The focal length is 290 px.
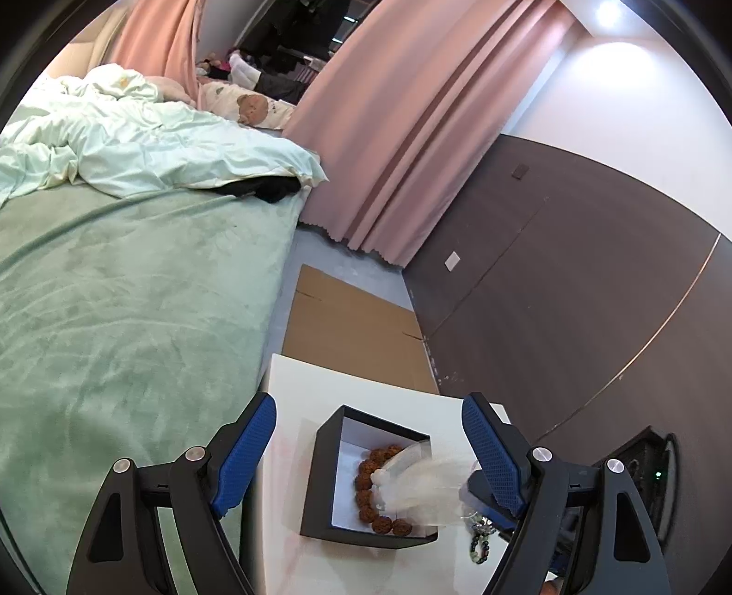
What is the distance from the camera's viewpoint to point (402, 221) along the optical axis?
1.606 meters

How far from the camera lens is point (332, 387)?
0.315m

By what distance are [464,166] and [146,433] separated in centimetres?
170.5

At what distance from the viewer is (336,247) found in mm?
1672

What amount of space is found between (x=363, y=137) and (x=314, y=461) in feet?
4.866

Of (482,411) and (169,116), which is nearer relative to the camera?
(482,411)

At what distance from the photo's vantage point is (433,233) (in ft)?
5.557

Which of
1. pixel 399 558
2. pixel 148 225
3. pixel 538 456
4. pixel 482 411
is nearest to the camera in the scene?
pixel 538 456

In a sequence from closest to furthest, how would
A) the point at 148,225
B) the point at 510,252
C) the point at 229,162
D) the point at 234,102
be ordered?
the point at 148,225, the point at 229,162, the point at 510,252, the point at 234,102

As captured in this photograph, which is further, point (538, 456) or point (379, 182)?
point (379, 182)

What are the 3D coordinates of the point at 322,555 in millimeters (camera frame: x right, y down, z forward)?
(-36, 208, 158)

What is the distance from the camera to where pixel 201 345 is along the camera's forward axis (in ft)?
0.847

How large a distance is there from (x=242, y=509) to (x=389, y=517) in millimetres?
127

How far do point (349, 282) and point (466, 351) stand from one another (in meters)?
0.672

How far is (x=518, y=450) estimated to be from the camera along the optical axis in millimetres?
70

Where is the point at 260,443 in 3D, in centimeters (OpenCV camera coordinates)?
(-3.9, 5.2, 8.8)

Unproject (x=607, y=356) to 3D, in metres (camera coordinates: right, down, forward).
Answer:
(0.654, 0.145, 0.550)

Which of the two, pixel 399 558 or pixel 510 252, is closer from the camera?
pixel 399 558

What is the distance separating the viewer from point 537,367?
75.9 centimetres

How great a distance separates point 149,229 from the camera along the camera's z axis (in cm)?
33.6

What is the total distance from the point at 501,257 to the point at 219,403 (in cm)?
115.7

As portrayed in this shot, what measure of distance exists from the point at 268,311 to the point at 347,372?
2.101 feet

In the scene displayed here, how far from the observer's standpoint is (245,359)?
0.284m
